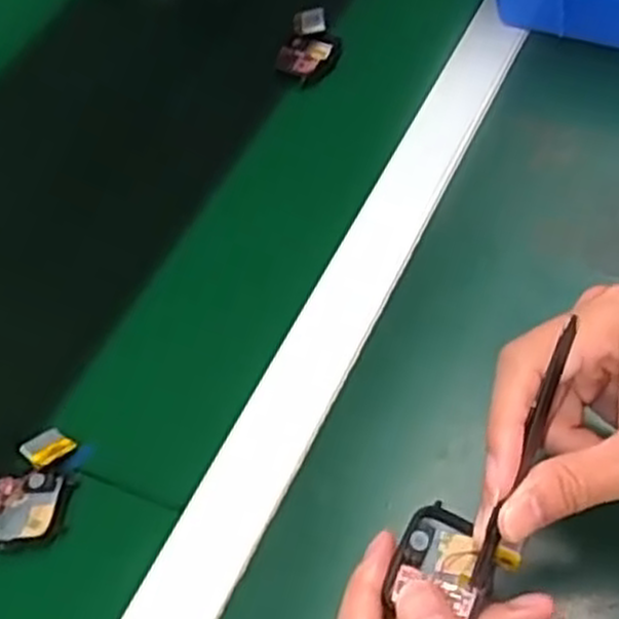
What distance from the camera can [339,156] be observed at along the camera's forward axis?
56.8 centimetres

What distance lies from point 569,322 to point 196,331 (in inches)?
9.85

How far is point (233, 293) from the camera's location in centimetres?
49.3

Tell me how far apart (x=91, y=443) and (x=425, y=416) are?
0.566 feet

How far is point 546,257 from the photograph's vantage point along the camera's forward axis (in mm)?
441

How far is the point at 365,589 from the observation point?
0.30m

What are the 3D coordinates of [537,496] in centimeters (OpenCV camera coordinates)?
(8.4, 6.8, 29.4)

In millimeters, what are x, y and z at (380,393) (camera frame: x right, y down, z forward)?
(38, 43, 425)

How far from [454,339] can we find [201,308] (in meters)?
0.15

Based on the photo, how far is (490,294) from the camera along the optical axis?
0.44 m

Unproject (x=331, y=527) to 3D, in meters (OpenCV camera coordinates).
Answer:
(0.012, 0.102, 0.398)

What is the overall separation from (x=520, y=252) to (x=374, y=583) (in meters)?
0.21

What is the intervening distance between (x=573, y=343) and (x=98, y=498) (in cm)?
25.7

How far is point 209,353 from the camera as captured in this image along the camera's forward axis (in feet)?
1.57

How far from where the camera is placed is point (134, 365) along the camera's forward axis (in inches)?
18.90

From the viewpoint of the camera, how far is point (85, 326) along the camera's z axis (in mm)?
1124

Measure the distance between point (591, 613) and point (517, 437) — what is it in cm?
11.3

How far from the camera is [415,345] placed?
432 millimetres
